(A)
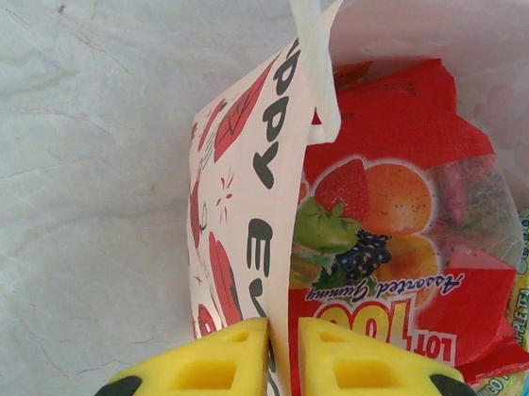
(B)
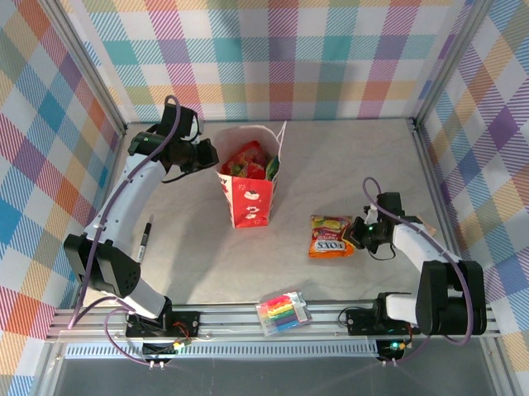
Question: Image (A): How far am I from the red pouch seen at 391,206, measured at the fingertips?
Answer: 9.2 centimetres

